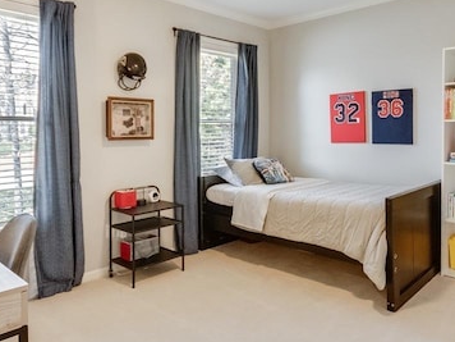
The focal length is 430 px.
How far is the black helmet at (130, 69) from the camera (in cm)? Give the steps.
Edge pixels: (132, 52), (132, 91)
Real size: about 33.4 cm
Size in the image = 91 - 52 = 39 px
Depth = focal length * real size / size in the image = 430 * 33.4 / 39 = 368.3 cm
